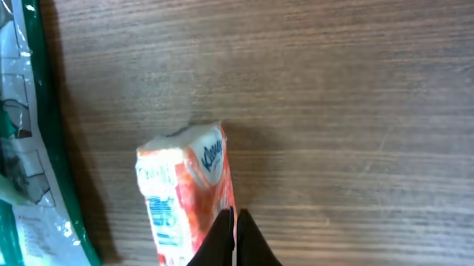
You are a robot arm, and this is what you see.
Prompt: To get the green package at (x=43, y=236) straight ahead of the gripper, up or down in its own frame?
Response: down

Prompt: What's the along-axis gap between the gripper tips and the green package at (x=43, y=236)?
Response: 5.1 centimetres

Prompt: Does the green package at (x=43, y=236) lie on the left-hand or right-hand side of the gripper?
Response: left

